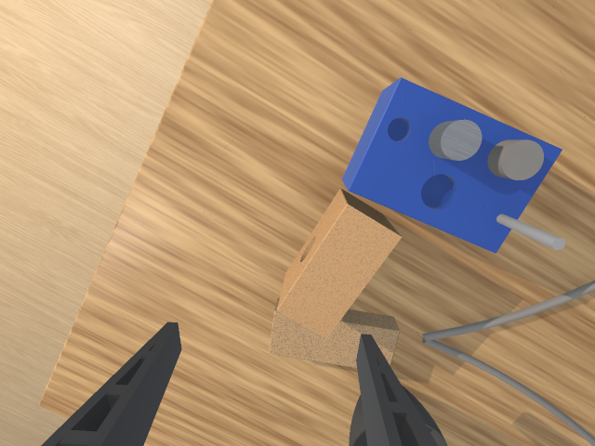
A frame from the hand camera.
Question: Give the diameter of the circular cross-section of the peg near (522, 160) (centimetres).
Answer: 2.1

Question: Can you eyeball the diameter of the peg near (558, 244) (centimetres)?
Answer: 0.6

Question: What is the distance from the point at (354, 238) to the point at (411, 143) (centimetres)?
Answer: 6.2

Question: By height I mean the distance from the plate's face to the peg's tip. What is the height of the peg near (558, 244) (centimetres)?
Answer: 4.6

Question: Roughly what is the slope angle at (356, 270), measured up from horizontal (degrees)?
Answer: 0

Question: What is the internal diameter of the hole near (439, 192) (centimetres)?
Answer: 2.1

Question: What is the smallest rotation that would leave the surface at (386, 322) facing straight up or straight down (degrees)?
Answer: 90

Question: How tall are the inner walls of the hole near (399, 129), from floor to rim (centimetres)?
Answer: 0.8

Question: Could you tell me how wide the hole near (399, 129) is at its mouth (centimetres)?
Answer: 1.3

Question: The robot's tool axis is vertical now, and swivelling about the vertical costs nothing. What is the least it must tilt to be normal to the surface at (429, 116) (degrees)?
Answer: 0

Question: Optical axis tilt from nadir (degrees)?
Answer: 16

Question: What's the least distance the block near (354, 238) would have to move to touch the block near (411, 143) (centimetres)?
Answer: 0.6

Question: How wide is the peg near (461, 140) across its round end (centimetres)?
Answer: 2.0

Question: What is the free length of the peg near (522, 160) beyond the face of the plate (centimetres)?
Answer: 1.4

